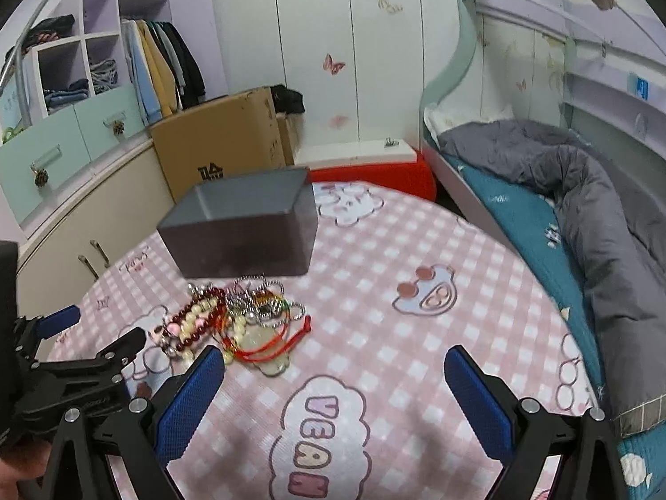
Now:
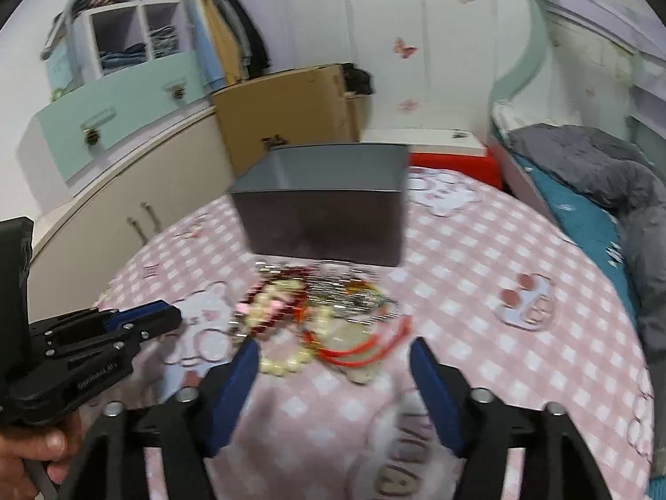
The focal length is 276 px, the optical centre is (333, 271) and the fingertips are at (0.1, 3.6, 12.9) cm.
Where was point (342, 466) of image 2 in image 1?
[265, 446]
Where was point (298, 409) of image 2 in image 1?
[226, 402]
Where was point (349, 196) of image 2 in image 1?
[252, 221]
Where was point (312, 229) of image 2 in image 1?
[231, 252]
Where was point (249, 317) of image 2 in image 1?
[180, 333]
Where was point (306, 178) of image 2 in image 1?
[223, 209]
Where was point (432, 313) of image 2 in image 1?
[333, 311]
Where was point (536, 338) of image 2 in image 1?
[434, 321]
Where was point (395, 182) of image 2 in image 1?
[292, 203]
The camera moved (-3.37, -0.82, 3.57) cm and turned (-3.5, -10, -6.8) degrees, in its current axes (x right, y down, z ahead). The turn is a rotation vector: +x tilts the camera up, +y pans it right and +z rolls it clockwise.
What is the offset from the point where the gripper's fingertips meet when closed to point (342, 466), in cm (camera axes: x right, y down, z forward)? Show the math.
Same point in image 1: (265, 446)
Lens distortion: too large to triangulate
Estimated depth ≈ 11.8 cm
Right of the camera ≈ 0.5 cm
Down from the camera ≈ 10.2 cm
From the fingertips = (right, down, depth) - fingertips = (0.5, 10.2, 11.8) - (0.1, 3.6, 12.9) = (0.4, 6.6, -1.1) cm
Would closing now pinch that exact spot? no
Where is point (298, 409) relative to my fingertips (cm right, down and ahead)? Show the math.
Same point in image 1: (226, 402)
Lens distortion: too large to triangulate
Estimated depth ≈ 14.6 cm
Right of the camera ≈ -2.0 cm
Down from the camera ≈ 8.1 cm
From the fingertips = (right, down, depth) - fingertips = (-2.0, 8.1, 14.6) - (0.1, 3.6, 12.9) = (-2.1, 4.5, 1.7) cm
Would closing now pinch that exact spot? no
